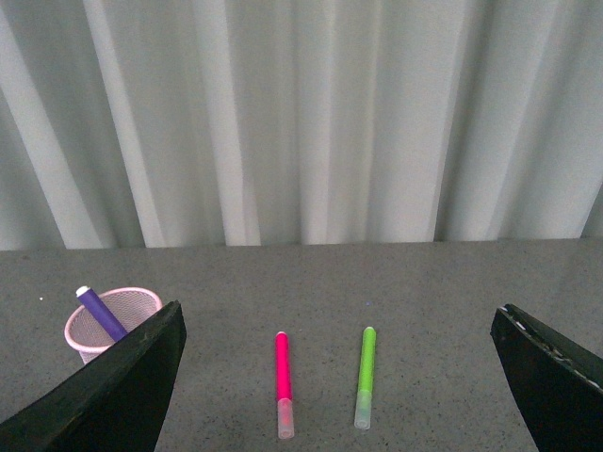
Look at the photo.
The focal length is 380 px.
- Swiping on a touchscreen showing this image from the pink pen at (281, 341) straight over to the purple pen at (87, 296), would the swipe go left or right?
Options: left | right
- left
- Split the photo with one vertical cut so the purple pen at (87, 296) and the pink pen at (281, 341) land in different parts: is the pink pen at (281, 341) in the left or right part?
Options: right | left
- right
